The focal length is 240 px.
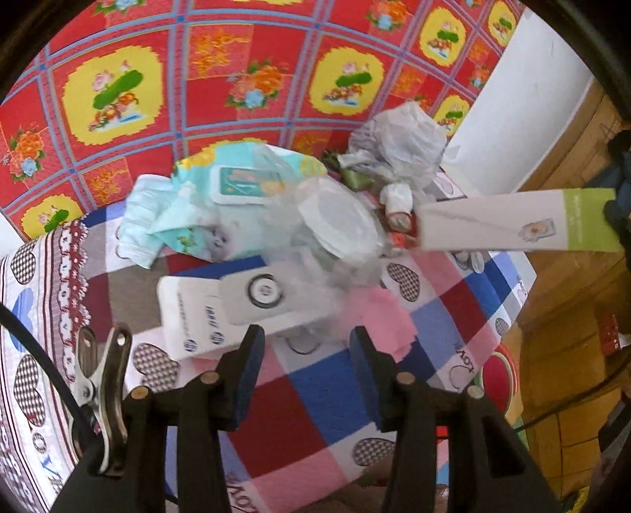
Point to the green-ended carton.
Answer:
[513, 225]

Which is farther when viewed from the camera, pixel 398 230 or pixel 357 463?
pixel 398 230

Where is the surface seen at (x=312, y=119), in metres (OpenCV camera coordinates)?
(0.011, -0.212, 0.296)

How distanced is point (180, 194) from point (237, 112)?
0.124 meters

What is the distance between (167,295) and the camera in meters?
0.184

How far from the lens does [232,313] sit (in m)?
0.188

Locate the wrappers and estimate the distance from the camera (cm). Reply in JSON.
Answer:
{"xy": [245, 209], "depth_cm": 24.3}

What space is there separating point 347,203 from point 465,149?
556 mm

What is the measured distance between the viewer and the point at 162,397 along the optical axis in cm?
6.7

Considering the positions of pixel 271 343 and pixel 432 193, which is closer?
pixel 271 343

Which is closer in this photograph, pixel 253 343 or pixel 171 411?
pixel 171 411

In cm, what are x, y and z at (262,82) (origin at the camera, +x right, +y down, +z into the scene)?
(-4.9, -21.7, 21.6)

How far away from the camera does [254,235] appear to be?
244mm

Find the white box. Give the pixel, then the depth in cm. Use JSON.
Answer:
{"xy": [237, 311], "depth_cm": 19.0}

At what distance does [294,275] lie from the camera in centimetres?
21.8

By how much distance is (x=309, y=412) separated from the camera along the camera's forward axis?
0.188 m

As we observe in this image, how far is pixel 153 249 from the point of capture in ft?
0.712

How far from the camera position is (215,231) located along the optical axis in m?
0.228

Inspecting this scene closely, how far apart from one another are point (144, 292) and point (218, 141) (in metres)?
0.203

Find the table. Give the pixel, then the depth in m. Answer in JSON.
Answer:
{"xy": [308, 394], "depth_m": 0.197}

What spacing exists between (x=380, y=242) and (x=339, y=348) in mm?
131
